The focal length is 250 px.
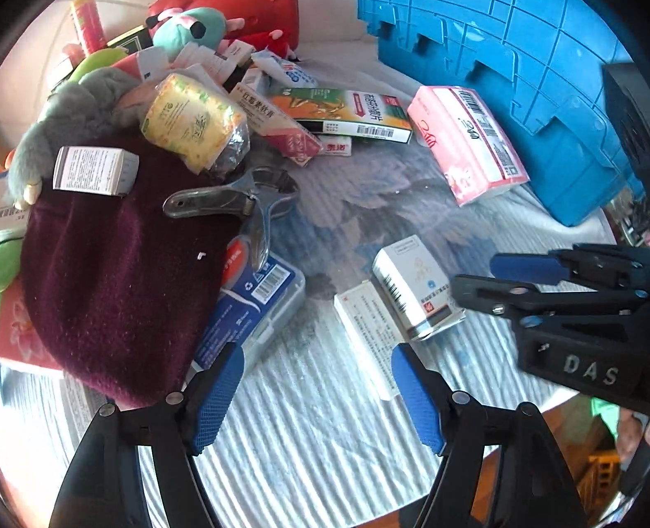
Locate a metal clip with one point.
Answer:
[245,207]

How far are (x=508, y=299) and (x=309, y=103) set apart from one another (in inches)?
9.81

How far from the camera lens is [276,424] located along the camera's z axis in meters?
0.131

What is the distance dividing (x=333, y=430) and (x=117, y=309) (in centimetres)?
15.1

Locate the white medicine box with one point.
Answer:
(414, 281)

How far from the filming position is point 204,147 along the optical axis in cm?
16.2

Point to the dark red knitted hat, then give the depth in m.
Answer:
(117,277), 0.116 m

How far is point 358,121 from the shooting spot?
21.9cm

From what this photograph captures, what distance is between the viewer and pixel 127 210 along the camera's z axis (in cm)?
12.8

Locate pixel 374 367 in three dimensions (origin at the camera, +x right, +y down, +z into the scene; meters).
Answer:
(0.029, 0.060, 0.138)

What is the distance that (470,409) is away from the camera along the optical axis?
2.42 inches

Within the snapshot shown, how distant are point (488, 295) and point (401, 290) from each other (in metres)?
0.056

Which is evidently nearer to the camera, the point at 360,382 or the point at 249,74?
the point at 360,382

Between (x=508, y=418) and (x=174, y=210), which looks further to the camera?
(x=174, y=210)

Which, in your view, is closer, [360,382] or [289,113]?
[360,382]

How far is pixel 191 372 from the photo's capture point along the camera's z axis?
0.118m

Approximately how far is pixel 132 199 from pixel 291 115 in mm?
163

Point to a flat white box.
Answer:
[365,327]

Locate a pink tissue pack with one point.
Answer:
(468, 141)

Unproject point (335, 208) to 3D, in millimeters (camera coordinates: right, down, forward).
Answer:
(9, -49, 220)

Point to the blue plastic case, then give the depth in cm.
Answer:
(253, 306), 13.9 cm

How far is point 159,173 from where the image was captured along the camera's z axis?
0.149 meters

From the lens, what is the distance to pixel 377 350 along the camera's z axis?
143mm
